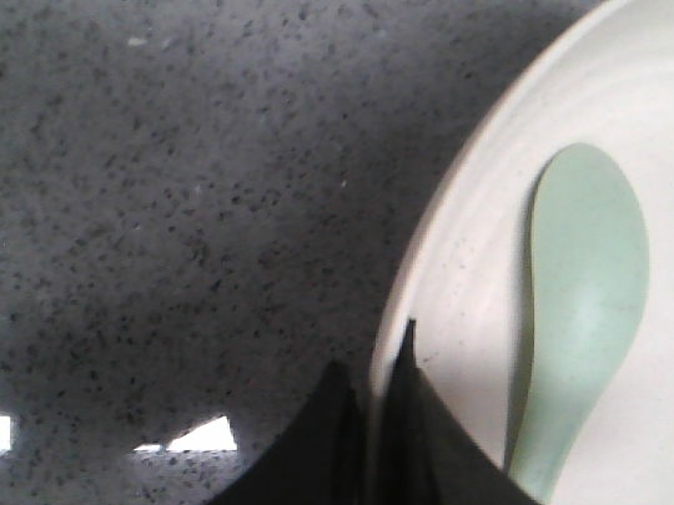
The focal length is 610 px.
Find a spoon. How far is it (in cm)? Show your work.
Position in the image: (588, 227)
Edges: (568, 450), (600, 150)
Apparent size = √((600 - 568)² + (450 - 150)²) = 302 px
Physical size ≈ 8.5 cm
Depth = focal length · physical size / apparent size = 610 · 8.5 / 302 = 17.2 cm
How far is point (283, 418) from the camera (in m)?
0.198
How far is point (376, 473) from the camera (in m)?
0.109
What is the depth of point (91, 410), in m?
0.177
